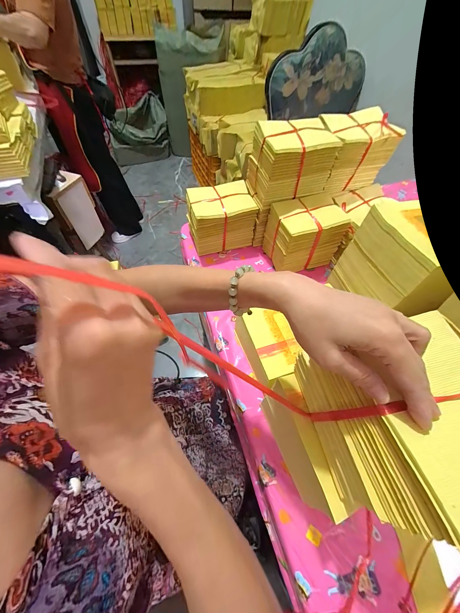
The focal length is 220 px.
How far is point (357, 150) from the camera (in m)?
0.51
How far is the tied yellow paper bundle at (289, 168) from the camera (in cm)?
53.4
